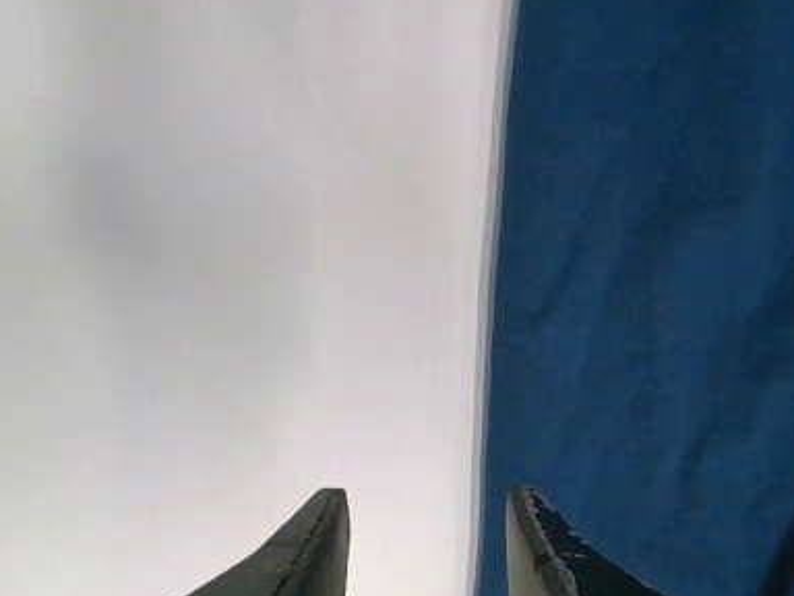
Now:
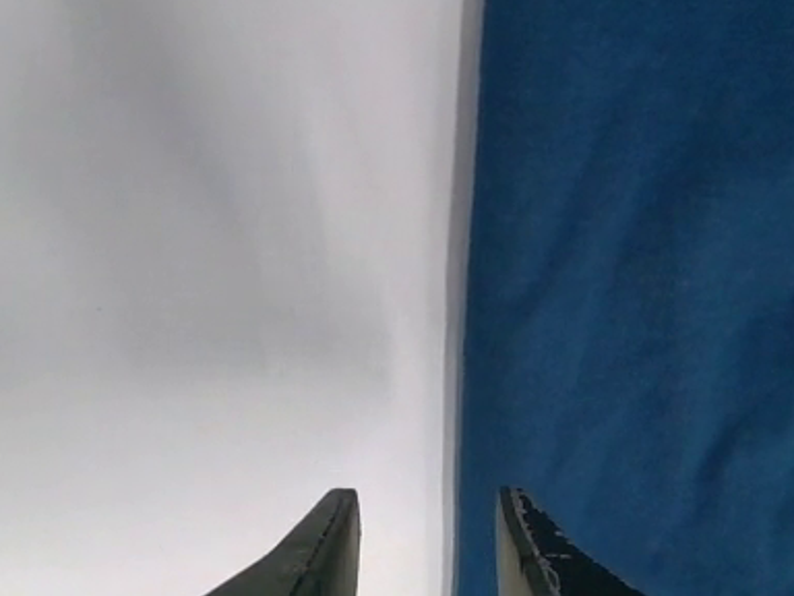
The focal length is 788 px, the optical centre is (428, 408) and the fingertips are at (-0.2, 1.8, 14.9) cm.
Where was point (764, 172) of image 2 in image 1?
[717, 222]
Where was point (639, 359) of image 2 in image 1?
[628, 368]
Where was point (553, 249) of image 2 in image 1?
[559, 275]
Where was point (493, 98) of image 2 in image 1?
[514, 159]
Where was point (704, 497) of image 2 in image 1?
[684, 492]
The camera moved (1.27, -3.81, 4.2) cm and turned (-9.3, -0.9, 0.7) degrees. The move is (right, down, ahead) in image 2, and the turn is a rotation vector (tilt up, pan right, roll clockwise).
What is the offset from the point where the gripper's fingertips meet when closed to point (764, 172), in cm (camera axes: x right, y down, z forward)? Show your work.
In image 1: (717, 222)
Lens distortion: small
Corrected for the turn = (717, 222) rotated by (9.3, 0.9, -0.7) degrees = (744, 75)
Parallax in y = 75 − 172 = -97 px
Pixels from centre = 75 − 408 = -333 px
Depth = (focal length × move down − pixels from centre × move ahead) / parallax = (788 × (-3.81) − (-333) × 4.2) / (-97) = (-3002.28 − (-1398.6)) / (-97) = -1603.68 / (-97) = 16.5 cm
Right of the camera = (x − centre x) × depth / focal length = (764 − 428) × 16.5 / 788 = 7.0 cm
Down from the camera = (y − centre y) × depth / focal length = (172 − 408) × 16.5 / 788 = -4.9 cm
From the fingertips = (right, down, depth) − fingertips = (7.0, -4.9, 16.5) − (-0.2, 1.8, 14.9) = (7.2, -6.7, 1.6) cm
Between the fingers? no
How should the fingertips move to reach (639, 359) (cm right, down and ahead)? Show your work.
In image 1: (628, 368)
Lens distortion: small
Corrected for the turn = (628, 368) rotated by (9.3, 0.9, -0.7) degrees = (645, 234)
Parallax in y = 234 − 359 = -125 px
Pixels from centre = 234 − 408 = -174 px
Depth = (focal length × move down − pixels from centre × move ahead) / parallax = (788 × (-3.81) − (-174) × 4.2) / (-125) = (-3002.28 − (-730.8)) / (-125) = -2271.48 / (-125) = 18.2 cm
Right of the camera = (x − centre x) × depth / focal length = (639 − 428) × 18.2 / 788 = 4.9 cm
Down from the camera = (y − centre y) × depth / focal length = (359 − 408) × 18.2 / 788 = -1.1 cm
From the fingertips = (right, down, depth) − fingertips = (4.9, -1.1, 18.2) − (-0.2, 1.8, 14.9) = (5.1, -2.9, 3.3) cm
Between the fingers? no
